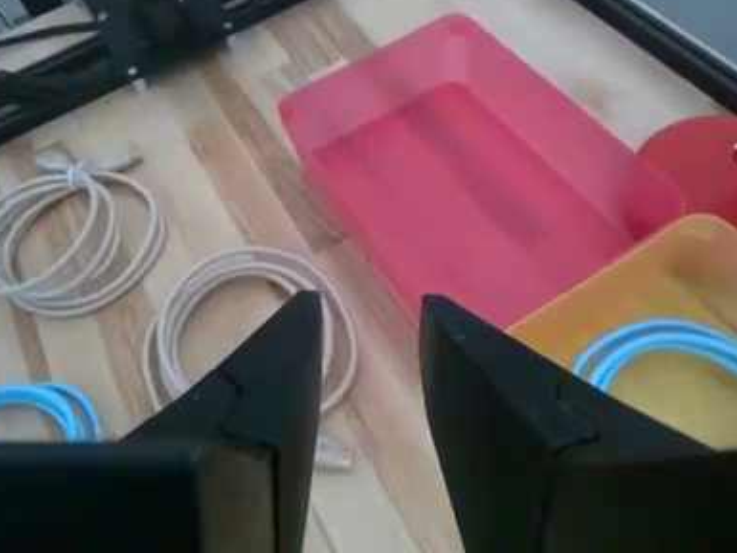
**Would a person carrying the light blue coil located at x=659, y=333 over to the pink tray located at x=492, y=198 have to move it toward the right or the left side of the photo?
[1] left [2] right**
1

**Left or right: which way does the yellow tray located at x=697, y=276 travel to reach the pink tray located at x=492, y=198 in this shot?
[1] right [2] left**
2

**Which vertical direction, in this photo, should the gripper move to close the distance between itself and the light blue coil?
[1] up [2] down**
2

